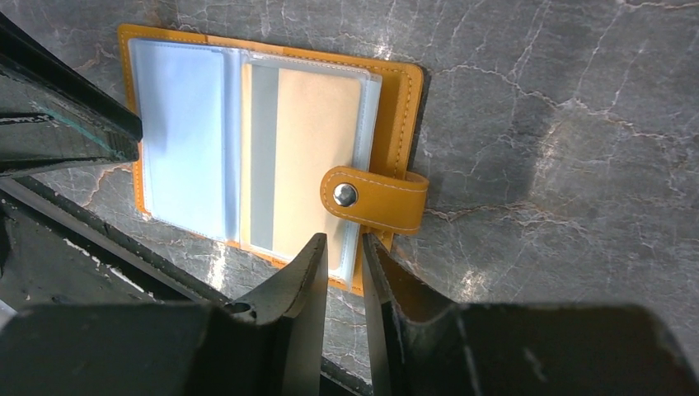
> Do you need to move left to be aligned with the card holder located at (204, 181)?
Yes
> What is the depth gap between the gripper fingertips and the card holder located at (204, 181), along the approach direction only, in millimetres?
Only counting the approach direction, the card holder located at (204, 181) is forward of the fingertip plane by 39 millimetres.
